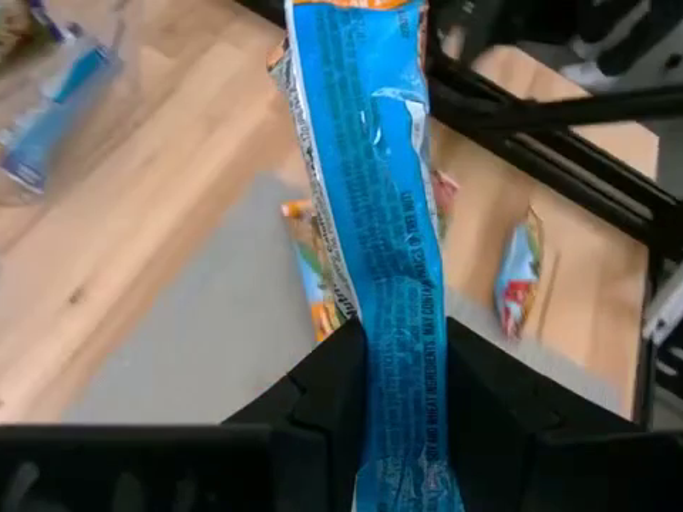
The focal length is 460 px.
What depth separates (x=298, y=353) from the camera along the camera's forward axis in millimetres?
328

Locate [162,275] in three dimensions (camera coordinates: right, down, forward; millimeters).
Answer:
(-124, 14, 327)

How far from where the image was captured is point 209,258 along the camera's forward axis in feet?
1.119

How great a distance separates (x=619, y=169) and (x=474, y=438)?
505 mm

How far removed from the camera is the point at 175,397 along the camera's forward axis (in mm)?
296

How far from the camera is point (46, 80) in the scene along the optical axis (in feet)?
1.206

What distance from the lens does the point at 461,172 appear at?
0.448 meters

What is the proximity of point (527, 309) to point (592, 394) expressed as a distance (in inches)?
3.74

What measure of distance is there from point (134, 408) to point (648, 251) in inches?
19.71

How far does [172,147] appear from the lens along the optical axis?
37.4 cm

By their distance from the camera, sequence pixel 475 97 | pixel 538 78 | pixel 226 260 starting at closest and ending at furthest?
pixel 226 260, pixel 475 97, pixel 538 78

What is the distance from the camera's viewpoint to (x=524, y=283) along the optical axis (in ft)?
1.242

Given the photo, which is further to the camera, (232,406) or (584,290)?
(584,290)

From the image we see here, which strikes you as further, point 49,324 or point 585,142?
point 585,142

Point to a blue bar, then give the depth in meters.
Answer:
[379, 256], 0.093 meters

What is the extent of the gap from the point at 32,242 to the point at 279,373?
0.187 metres

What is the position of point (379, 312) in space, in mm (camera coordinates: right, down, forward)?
(8, 11, 91)

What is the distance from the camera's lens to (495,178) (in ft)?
1.499
